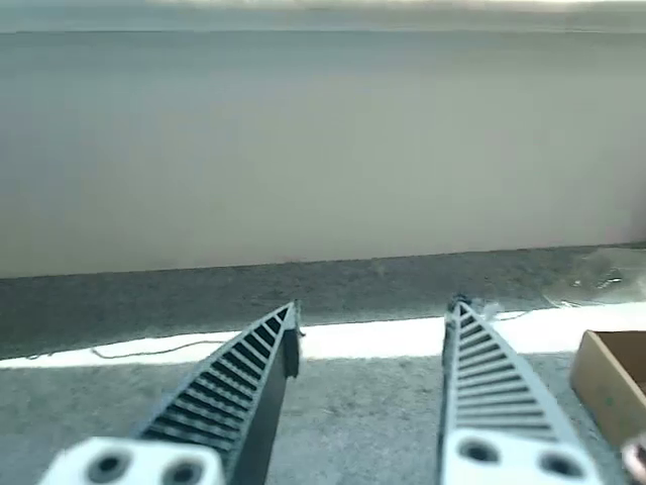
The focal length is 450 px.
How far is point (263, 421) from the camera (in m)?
0.095
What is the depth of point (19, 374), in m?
0.363
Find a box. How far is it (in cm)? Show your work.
Location: (615, 381)
Edges: (608, 331), (608, 441)
Size in pixels = 441 − 331 = 110 px
True size ≈ 7.4 cm
Depth = focal length × true size / size in pixels = 450 × 7.4 / 110 = 30.3 cm
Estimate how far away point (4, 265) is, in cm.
48.3
